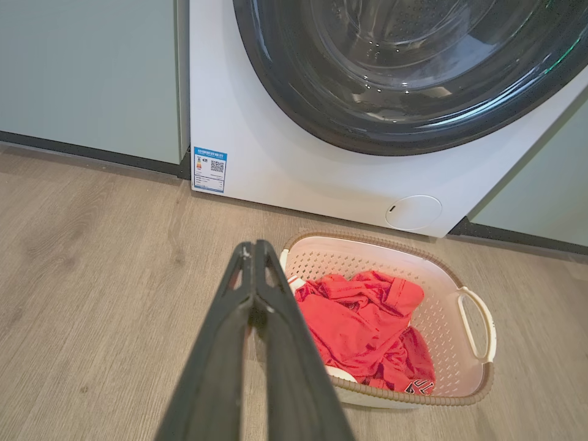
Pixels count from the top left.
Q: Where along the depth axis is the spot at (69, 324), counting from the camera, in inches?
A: It's about 18in away.
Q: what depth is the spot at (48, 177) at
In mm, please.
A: Somewhere near 622mm.
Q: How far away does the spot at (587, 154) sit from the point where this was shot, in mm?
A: The depth is 568mm.
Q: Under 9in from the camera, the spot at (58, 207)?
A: No.
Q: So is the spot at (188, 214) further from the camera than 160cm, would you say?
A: No.
